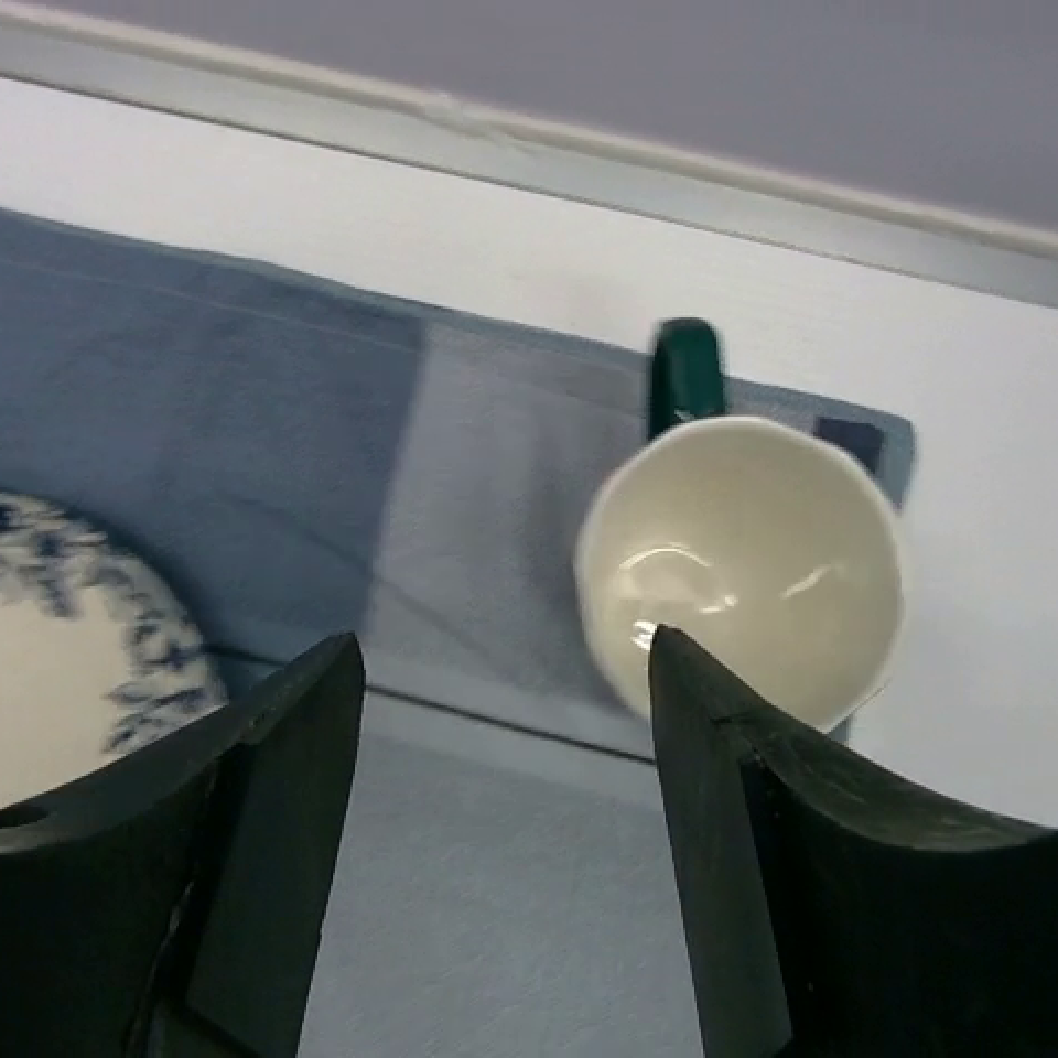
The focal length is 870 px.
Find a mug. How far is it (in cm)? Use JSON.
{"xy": [741, 563], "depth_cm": 21.3}
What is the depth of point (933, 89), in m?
0.28
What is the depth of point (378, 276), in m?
0.32
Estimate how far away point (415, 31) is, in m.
0.31
